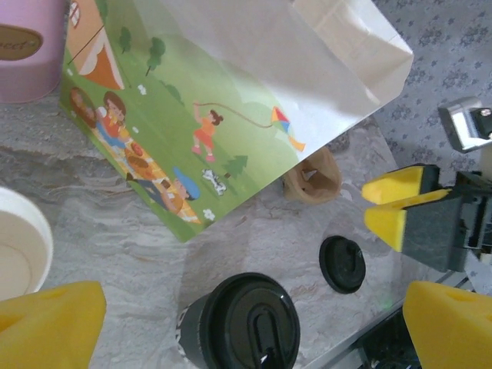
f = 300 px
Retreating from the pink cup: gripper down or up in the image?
Down.
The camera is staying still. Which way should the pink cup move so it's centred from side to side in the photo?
Right.
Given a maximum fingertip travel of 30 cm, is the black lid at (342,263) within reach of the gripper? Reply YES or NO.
NO.
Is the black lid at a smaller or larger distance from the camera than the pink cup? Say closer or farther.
Farther.
